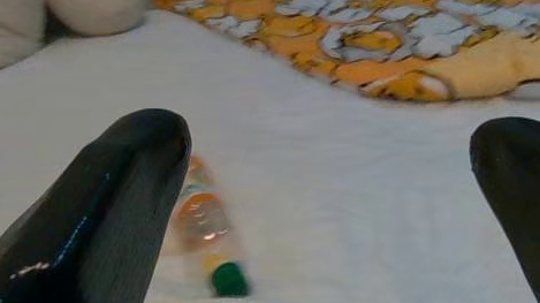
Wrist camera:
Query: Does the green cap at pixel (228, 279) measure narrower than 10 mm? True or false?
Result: False
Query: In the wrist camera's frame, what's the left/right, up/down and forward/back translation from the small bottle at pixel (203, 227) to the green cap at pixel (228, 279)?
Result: Right 33 mm; down 25 mm; back 59 mm
